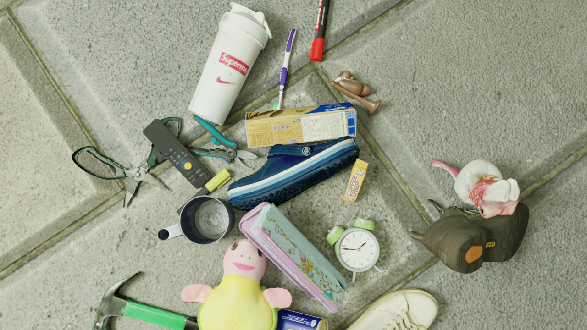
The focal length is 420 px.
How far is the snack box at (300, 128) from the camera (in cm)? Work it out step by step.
Edge pixels: (245, 131), (357, 119)
Actual size across the line of sight ≈ 21.1 cm
Apparent size = sqrt((357 - 245)^2 + (131 - 119)^2) = 113 px
Distance = focal length * actual size / apparent size = 420 * 21.1 / 113 = 78.4 cm
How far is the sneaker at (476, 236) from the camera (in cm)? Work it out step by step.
Edge pixels: (410, 233), (523, 237)
Actual size across the line of sight ≈ 20.6 cm
Apparent size = sqrt((523 - 410)^2 + (237 - 233)^2) = 113 px
Distance = focal length * actual size / apparent size = 420 * 20.6 / 113 = 76.6 cm
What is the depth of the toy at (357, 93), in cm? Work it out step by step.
Edge pixels: (337, 76), (378, 106)
Actual size across the line of sight ≈ 9.7 cm
Apparent size = sqrt((378 - 337)^2 + (106 - 76)^2) = 51 px
Distance = focal length * actual size / apparent size = 420 * 9.7 / 51 = 79.9 cm
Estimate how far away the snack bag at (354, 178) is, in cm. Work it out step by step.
Edge pixels: (362, 160), (348, 201)
Actual size across the line of sight ≈ 8.1 cm
Apparent size = sqrt((362 - 348)^2 + (201 - 160)^2) = 43 px
Distance = focal length * actual size / apparent size = 420 * 8.1 / 43 = 79.1 cm
